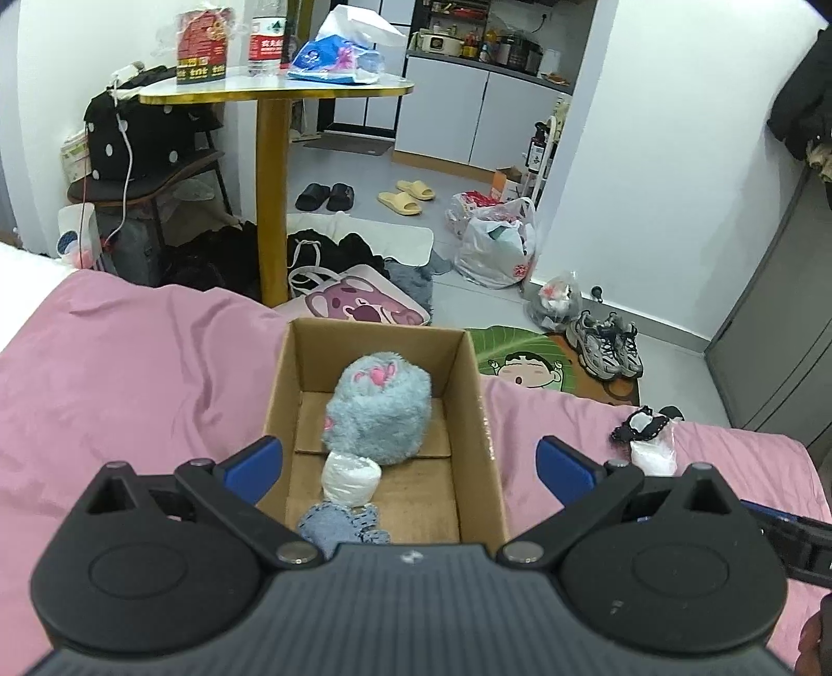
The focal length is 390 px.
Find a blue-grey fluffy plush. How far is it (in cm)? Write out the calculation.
Position in the image: (379, 404)
Edge pixels: (334, 393), (429, 420)
Apparent span = sqrt((429 - 334)^2 + (420 - 393)^2) = 99 px
Physical span ≈ 7.7 cm
Distance from the camera = focal length * physical span / apparent span = 390 * 7.7 / 99 = 30.3 cm
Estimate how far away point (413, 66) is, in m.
1.796
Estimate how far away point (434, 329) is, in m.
0.318
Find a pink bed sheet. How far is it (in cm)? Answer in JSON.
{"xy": [154, 378], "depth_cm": 34.3}
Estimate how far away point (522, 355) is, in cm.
112.7
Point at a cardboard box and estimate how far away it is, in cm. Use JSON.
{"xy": [440, 496], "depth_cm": 30.8}
